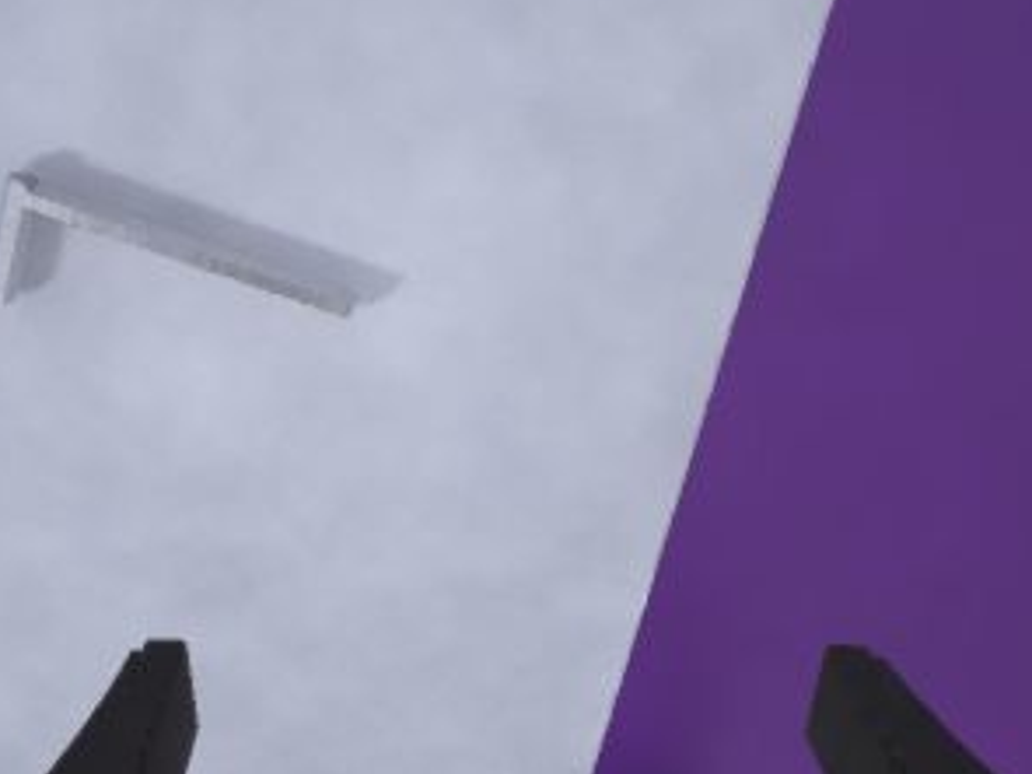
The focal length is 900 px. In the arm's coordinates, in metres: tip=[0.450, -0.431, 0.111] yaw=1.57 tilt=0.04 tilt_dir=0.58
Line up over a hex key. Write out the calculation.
Hex key: pixel (141, 236)
Going straight down, the gripper lands at: (454, 314)
Error right in the image ≈ -0.070 m
Error up in the image ≈ 0.024 m
Image right, in the arm's axes = (cos(yaw), sin(yaw)) = (cos(1.57), sin(1.57)) = (0.001, 1.000)
Image up, in the arm's axes = (-sin(yaw), cos(yaw)) = (-1.000, 0.001)
Move = error right × image right + error up × image up = -0.070 × (0.001, 1.000) + 0.024 × (-1.000, 0.001) = (-0.024, -0.070) m
New position = tip + move = (0.450, -0.431) + (-0.024, -0.070) = (0.426, -0.501) m
Distance to move = √((-0.024)² + (-0.070)²) = 0.074 m
Already lined up (within 0.02 m)? 0.074 ≥ 0.02, so no
